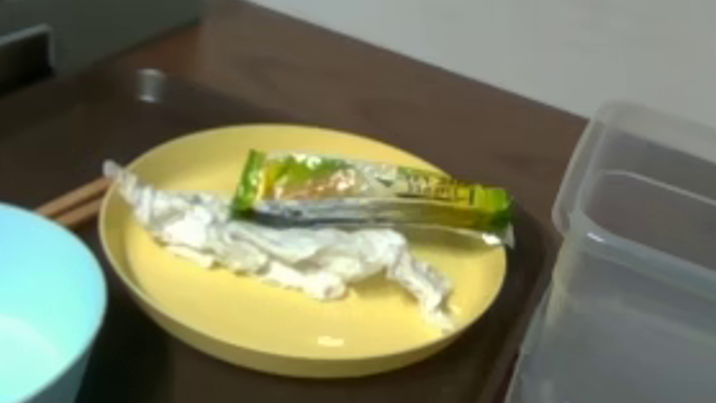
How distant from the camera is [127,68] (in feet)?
1.757

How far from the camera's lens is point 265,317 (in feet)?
1.188

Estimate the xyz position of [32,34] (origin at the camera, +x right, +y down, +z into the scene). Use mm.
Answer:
(-181, -94, 498)

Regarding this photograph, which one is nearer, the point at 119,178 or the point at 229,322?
the point at 229,322

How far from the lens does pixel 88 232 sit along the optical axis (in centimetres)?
38.9

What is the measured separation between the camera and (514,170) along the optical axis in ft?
1.704

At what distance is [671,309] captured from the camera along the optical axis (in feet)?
1.146

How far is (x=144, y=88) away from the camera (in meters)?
0.516

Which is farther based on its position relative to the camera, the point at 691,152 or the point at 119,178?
the point at 119,178

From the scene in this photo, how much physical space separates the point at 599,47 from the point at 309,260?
311 millimetres

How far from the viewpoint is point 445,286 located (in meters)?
0.390

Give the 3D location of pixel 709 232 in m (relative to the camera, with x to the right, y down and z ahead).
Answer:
(0.171, 0.015, 0.386)

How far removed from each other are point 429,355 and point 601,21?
1.087 feet

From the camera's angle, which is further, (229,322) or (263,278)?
(263,278)

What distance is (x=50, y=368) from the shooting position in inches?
12.30

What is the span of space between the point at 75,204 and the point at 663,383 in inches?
10.97

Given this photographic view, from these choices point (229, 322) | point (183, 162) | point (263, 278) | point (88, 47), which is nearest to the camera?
point (229, 322)

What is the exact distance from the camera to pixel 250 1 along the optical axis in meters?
0.696

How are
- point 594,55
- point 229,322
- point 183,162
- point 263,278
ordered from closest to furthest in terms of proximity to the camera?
point 229,322 → point 263,278 → point 183,162 → point 594,55

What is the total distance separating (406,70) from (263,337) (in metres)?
0.328

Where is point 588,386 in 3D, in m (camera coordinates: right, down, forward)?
(0.100, 0.080, 0.349)

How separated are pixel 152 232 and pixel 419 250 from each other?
125mm

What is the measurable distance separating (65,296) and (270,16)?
0.406 m
